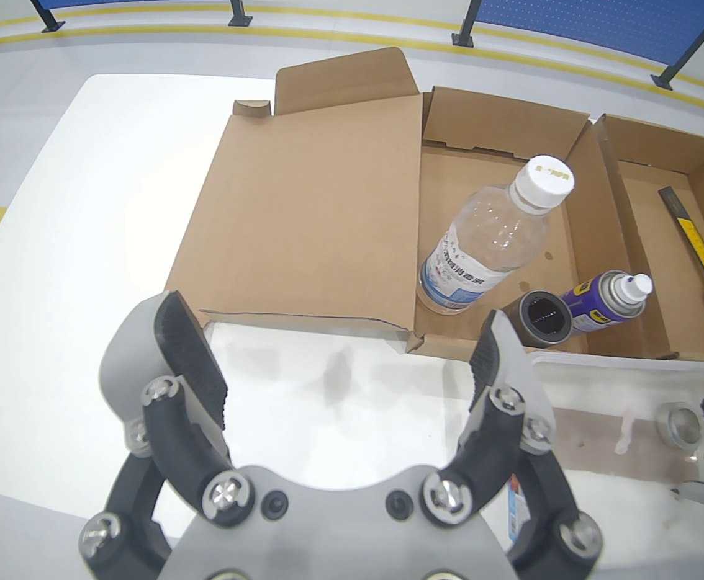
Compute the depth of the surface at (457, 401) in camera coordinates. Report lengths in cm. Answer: About 30.3 centimetres.
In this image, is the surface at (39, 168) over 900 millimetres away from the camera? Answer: No
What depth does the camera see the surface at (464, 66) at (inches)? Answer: Somewhere near 69.9 inches.
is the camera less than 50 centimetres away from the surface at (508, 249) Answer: Yes
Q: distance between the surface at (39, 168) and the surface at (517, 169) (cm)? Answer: Just about 67.6 centimetres.
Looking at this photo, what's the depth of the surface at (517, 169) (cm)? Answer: About 41.6 centimetres.
